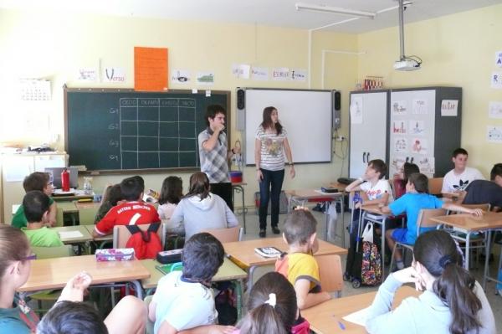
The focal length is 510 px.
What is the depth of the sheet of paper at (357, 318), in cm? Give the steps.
Endpoints: (342, 317), (366, 317)
Real size ≈ 10.3 cm
Apparent size = 366 − 342 = 24 px
Depth = focal length × real size ÷ apparent size = 510 × 10.3 ÷ 24 = 218.9 cm
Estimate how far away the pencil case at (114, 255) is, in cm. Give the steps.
Endpoints: (95, 255), (134, 254)
Real size ≈ 23.1 cm
Apparent size = √((134 − 95)² + (255 − 254)²) = 39 px
Depth = focal length × real size ÷ apparent size = 510 × 23.1 ÷ 39 = 302.1 cm
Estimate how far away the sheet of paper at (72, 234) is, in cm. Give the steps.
Endpoints: (59, 236), (83, 234)
Real size ≈ 17.4 cm
Apparent size = √((83 − 59)² + (236 − 234)²) = 24 px
Depth = focal length × real size ÷ apparent size = 510 × 17.4 ÷ 24 = 369.8 cm
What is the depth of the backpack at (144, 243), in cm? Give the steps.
Endpoints: (154, 222), (154, 258)
Real size ≈ 24.7 cm
Apparent size = 258 − 222 = 36 px
Depth = focal length × real size ÷ apparent size = 510 × 24.7 ÷ 36 = 349.9 cm
